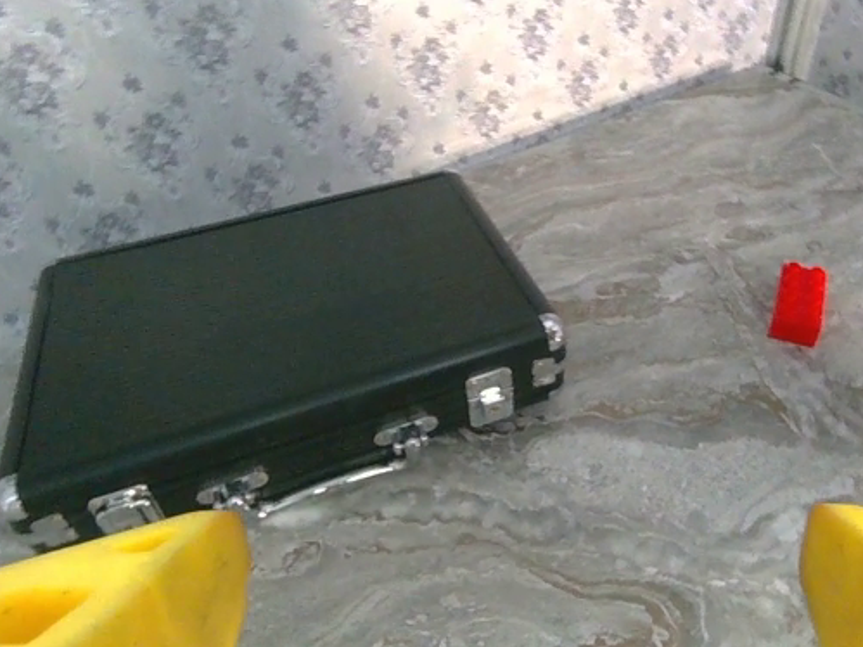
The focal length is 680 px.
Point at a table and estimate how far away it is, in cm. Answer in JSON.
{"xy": [850, 204], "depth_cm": 58.5}
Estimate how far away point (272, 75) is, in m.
0.53
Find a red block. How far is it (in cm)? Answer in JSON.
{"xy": [798, 303], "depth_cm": 46.7}
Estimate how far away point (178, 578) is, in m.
0.08
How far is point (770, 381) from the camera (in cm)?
44.0
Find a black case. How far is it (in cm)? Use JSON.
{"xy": [262, 326], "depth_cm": 39.5}
